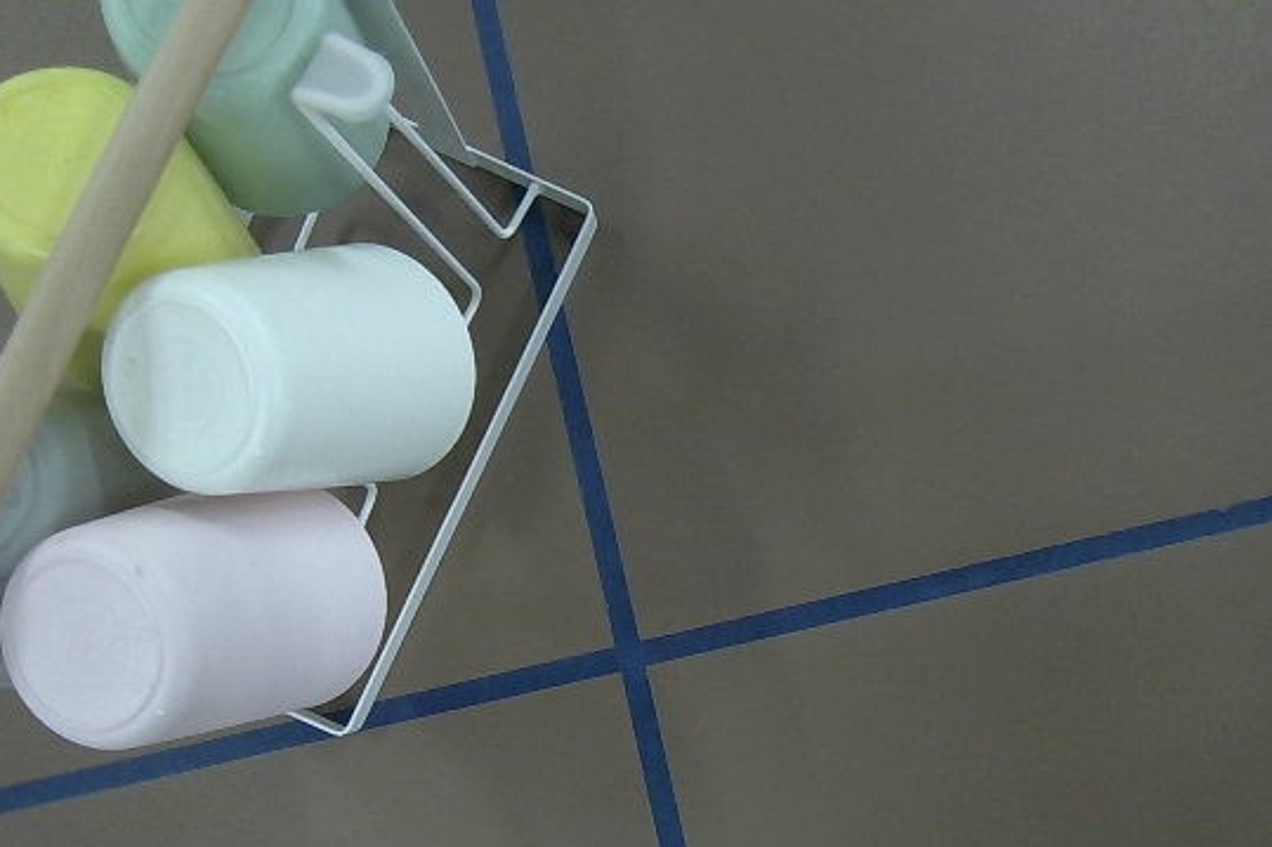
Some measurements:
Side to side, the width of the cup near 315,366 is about 6 cm.
